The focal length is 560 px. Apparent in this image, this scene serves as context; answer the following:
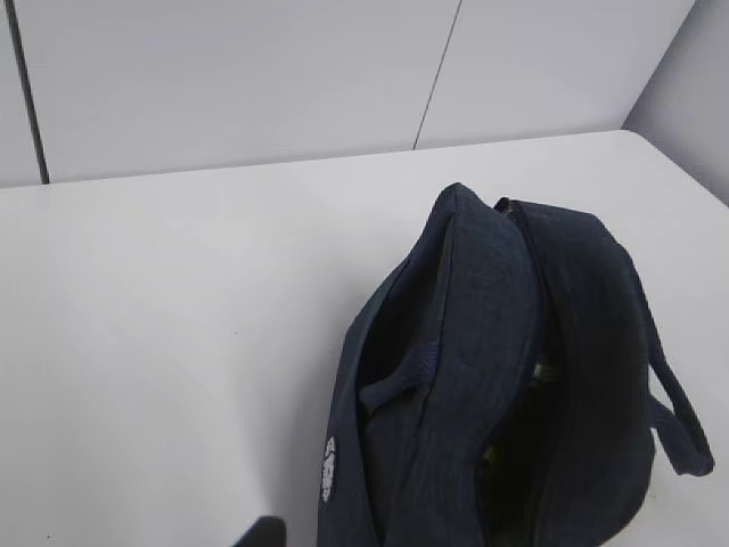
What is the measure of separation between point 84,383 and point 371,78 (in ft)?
1.315

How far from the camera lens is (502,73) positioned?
672 millimetres

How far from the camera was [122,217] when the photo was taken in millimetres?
503

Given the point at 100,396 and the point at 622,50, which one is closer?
the point at 100,396

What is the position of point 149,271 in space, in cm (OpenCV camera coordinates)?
(-18.3, 1.2, 47.2)

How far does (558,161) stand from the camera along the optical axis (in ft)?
2.315

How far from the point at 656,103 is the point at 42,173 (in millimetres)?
766

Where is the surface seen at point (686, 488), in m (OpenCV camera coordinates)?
(0.245, 0.177, 0.433)

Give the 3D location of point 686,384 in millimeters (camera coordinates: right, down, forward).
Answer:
(290, 116, 514)

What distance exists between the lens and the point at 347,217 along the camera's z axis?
0.562m

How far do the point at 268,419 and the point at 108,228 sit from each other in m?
0.226

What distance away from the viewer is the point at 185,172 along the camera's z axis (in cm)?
55.7

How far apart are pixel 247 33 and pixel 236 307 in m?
0.244

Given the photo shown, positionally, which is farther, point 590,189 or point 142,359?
point 590,189

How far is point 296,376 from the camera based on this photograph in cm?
43.5

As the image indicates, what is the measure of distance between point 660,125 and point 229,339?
0.676 m

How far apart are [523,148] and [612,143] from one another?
0.447 feet

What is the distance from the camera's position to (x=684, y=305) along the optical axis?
1.913 feet

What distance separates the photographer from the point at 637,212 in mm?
664

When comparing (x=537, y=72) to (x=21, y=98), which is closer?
(x=21, y=98)

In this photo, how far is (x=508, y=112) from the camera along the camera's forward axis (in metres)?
0.729
